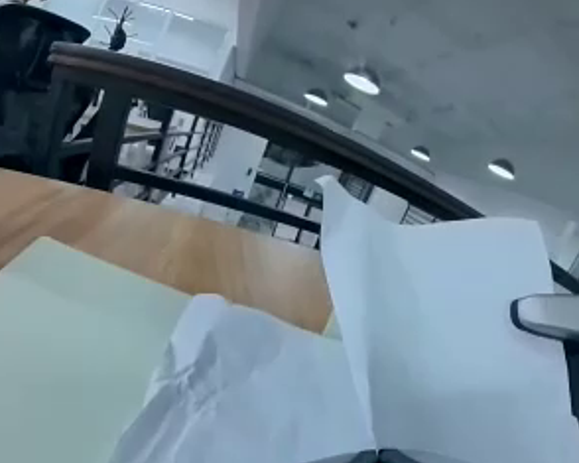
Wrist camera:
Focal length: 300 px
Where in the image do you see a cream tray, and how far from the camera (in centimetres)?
I can't spot any cream tray.
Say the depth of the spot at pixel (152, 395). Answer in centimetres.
The spot at pixel (152, 395) sits about 17.8 cm away.
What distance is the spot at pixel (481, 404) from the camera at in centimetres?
I'd estimate 13.1 cm.
